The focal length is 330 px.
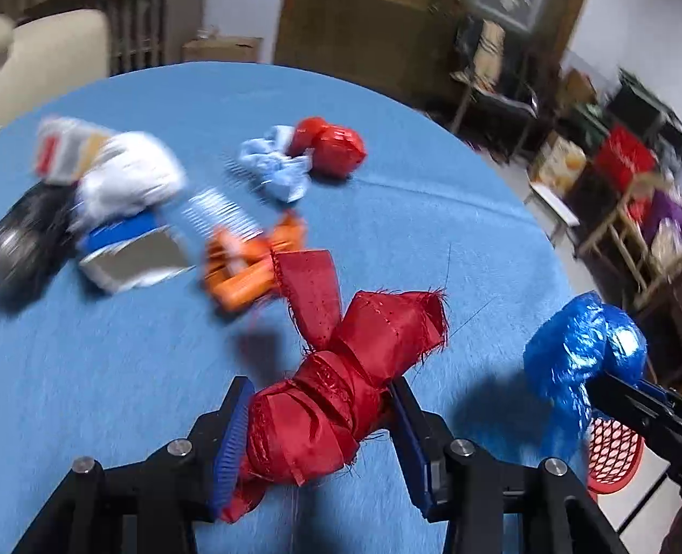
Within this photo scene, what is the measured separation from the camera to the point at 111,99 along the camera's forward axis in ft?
1.181

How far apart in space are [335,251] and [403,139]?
249 millimetres

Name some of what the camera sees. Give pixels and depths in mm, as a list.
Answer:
- table (101, 415): 126 mm

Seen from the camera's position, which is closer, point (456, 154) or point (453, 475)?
point (453, 475)

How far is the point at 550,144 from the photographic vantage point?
1.888 m

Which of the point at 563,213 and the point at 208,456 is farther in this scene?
the point at 563,213

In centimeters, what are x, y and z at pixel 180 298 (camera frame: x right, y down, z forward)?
(-9.7, 1.2, 18.3)

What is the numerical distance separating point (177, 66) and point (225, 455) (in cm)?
67.9

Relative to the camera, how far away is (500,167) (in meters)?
2.063

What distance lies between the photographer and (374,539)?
0.121m

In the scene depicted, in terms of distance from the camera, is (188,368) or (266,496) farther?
(188,368)

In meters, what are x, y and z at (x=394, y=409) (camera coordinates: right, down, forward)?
(0.018, 0.043, 0.101)

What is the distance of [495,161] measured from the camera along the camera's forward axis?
209.5 centimetres

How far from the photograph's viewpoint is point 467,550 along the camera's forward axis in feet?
0.136

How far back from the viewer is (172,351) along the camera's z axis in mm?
161

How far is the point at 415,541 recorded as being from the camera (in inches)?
4.85

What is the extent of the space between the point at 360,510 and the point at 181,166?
300 mm
